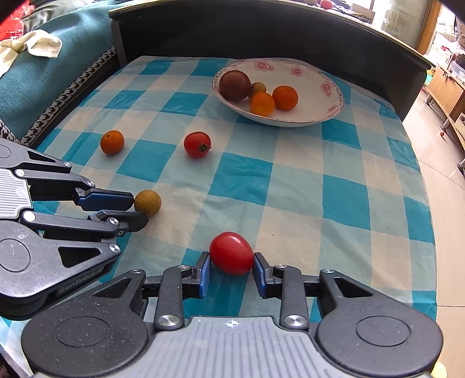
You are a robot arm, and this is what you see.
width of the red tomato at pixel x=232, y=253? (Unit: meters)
0.030 meters
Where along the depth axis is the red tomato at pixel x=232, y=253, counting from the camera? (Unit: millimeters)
126 millimeters
